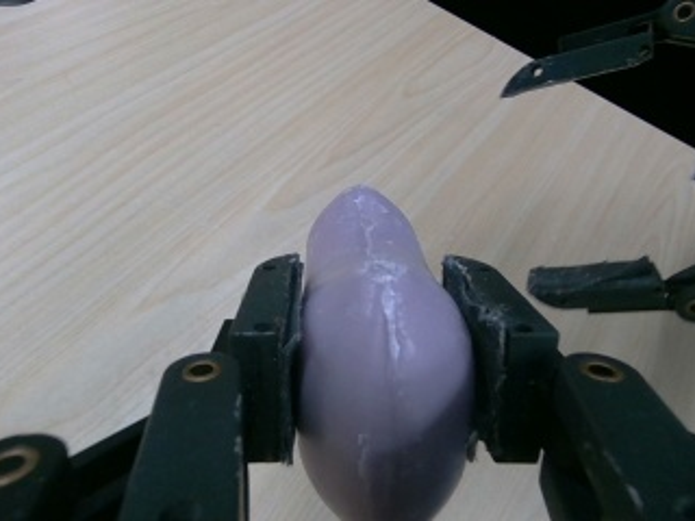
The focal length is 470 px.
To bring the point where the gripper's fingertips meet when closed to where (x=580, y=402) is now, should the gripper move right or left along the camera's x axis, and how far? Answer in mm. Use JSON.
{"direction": "right", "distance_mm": 25}

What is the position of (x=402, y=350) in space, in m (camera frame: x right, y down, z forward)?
(0.008, 0.014, 0.072)

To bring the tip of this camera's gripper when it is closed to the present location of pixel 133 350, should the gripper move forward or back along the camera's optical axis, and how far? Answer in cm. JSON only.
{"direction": "forward", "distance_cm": 9.3}

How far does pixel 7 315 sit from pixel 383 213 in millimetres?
189

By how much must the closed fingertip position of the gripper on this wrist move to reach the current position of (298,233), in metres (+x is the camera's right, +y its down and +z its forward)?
(-0.034, -0.023, 0.146)

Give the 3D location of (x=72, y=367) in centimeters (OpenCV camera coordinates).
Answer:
(-11.8, 4.6, 19.8)

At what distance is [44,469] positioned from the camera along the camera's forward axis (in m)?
0.053

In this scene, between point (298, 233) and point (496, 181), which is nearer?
point (298, 233)

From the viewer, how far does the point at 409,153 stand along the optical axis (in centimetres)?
31.4

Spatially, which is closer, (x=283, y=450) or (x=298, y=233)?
(x=283, y=450)

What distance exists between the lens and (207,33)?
1.120 feet

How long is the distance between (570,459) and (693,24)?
0.451ft

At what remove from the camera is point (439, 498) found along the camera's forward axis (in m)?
0.075

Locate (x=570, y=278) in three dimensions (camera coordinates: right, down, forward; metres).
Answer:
(0.079, 0.007, 0.169)

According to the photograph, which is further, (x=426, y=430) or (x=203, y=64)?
(x=203, y=64)

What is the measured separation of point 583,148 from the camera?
356 millimetres

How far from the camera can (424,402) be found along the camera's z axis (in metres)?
0.072

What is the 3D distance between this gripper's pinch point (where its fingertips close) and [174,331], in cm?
13.6

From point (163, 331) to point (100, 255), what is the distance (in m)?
0.053

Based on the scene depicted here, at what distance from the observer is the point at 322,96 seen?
0.328 m

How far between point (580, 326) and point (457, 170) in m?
0.123

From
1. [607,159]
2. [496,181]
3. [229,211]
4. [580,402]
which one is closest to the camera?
[580,402]

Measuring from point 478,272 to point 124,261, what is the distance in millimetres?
191

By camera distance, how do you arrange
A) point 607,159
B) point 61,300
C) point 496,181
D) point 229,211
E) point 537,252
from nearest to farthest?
point 61,300
point 229,211
point 537,252
point 496,181
point 607,159

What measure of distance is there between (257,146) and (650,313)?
0.255 meters

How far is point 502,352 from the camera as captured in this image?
75 mm

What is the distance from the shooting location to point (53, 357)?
0.199m
